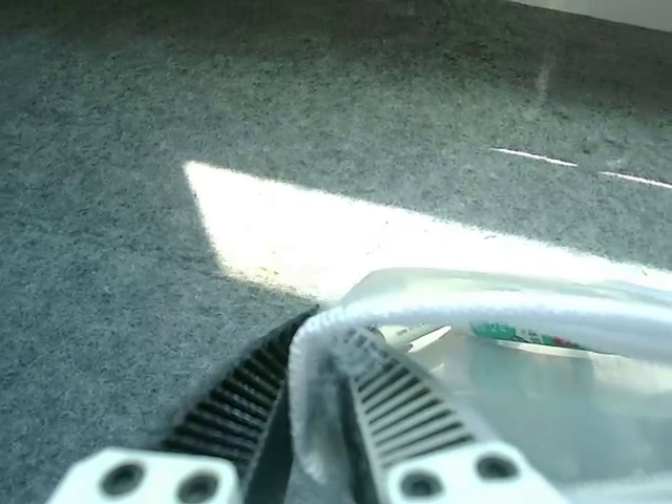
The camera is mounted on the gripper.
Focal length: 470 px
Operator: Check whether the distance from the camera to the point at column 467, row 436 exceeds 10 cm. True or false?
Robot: false
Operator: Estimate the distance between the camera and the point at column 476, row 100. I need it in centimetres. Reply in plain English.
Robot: It's 31.1 cm away.
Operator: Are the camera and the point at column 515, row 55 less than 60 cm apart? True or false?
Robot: true
